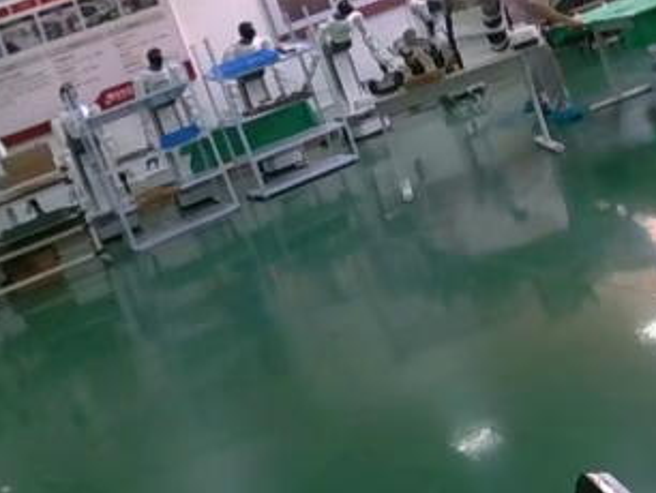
What distance is there between point x=331, y=185 and point x=648, y=393 in centimeters?
389
Does the gap between the lens and point x=296, y=266 exceed 300 cm?
yes
Depth to point x=189, y=461, please. Give it in centimeters.
293
the depth at point x=331, y=185 in centimeters?
616
